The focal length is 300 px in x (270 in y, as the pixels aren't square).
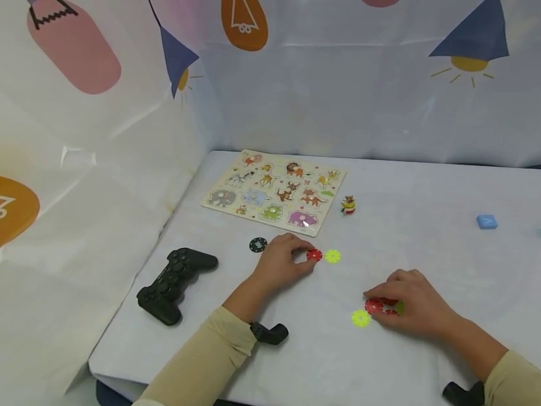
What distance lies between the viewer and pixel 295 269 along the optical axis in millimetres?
554

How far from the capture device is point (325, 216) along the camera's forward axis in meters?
0.657

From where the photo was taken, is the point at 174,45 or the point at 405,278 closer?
the point at 405,278

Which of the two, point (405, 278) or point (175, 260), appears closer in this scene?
point (405, 278)

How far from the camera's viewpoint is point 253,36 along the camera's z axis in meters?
0.575

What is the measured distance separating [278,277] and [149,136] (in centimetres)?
36.2

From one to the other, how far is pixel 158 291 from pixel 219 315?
0.514ft

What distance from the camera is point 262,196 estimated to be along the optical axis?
2.376 ft

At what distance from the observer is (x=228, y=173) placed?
0.794 meters

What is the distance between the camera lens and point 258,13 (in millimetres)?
542

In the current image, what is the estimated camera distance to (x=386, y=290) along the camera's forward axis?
48.5 centimetres

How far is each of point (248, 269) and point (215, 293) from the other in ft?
0.259

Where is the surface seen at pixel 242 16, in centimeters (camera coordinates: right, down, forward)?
(-5.0, -37.8, 56.0)

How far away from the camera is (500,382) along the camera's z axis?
34.9 centimetres

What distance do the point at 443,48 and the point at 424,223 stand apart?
1.217ft

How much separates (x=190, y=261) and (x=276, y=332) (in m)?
0.222

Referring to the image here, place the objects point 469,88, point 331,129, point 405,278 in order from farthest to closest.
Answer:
point 331,129
point 469,88
point 405,278

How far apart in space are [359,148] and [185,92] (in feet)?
1.394

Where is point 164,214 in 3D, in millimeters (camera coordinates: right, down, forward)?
(-235, 30, 711)

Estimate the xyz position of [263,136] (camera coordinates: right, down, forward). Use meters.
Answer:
(-0.016, -0.194, 0.792)

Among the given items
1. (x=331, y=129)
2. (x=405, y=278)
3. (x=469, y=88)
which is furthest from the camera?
(x=331, y=129)

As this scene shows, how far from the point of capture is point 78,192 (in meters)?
0.486

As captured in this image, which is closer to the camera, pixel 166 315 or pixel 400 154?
pixel 166 315
